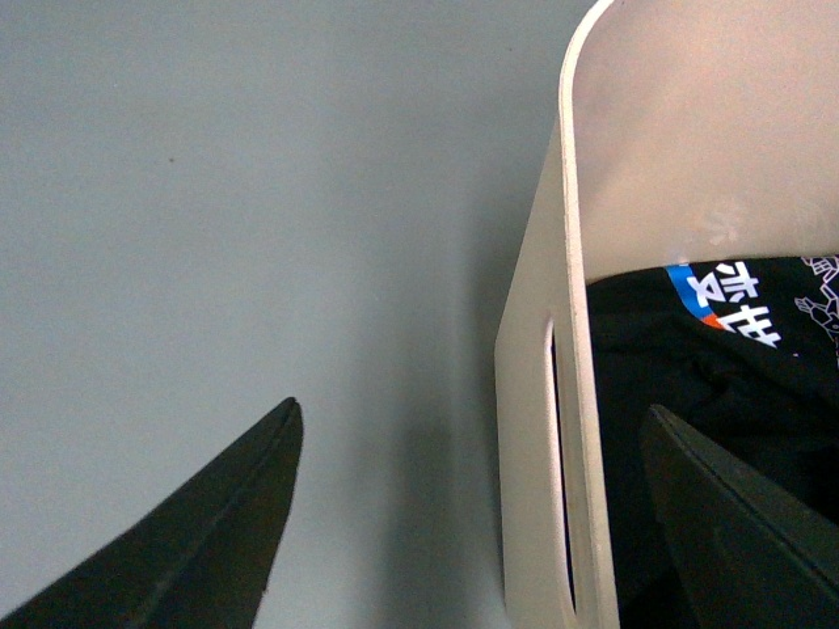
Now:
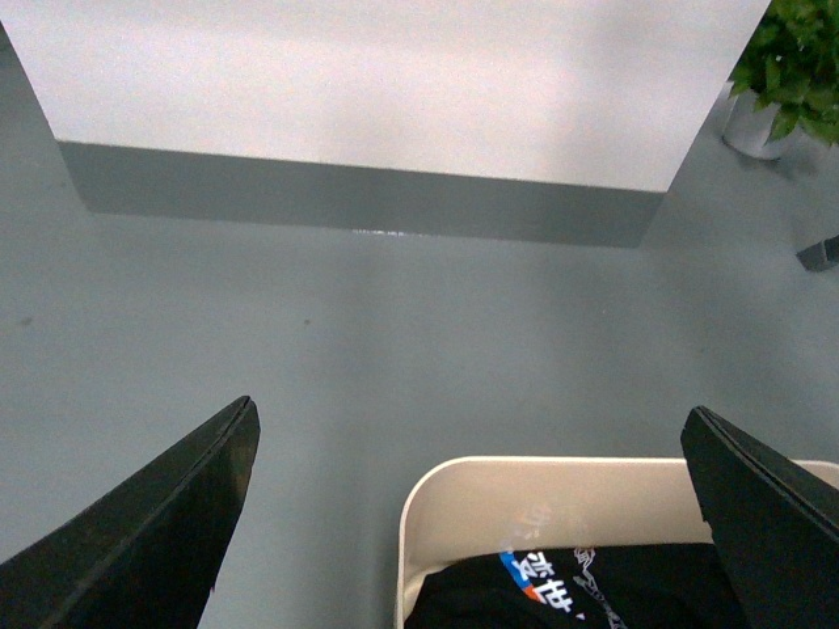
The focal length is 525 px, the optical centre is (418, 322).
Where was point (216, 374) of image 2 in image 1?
[215, 43]
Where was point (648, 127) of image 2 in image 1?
out of view
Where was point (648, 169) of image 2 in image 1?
out of view
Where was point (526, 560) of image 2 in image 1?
[712, 275]
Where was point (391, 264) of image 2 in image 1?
out of view
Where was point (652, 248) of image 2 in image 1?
out of view
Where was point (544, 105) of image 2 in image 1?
out of view
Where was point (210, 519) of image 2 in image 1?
on the gripper
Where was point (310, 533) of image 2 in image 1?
[366, 252]
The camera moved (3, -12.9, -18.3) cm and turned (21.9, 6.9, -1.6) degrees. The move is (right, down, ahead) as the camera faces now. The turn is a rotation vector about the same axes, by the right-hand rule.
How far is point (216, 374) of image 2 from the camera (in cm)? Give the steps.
In image 1: (215, 43)
Lens distortion: small
Without the rotation = (215, 43) rotated by (-21.9, -6.9, 1.6) degrees = (172, 253)
Disparity in y = 253 - 374 = -121 px
Pixels from centre = 253 - 322 = -69 px
Depth = (focal length · move down - pixels from centre · move ahead) / disparity = (525 · (-12.9) - (-69) · (-18.3)) / (-121) = (-6772.5 - 1262.7) / (-121) = -8035.2 / (-121) = 66.4 cm
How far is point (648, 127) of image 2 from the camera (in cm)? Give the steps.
In image 1: out of view, so can't triangulate
Estimated depth ≈ 72.9 cm
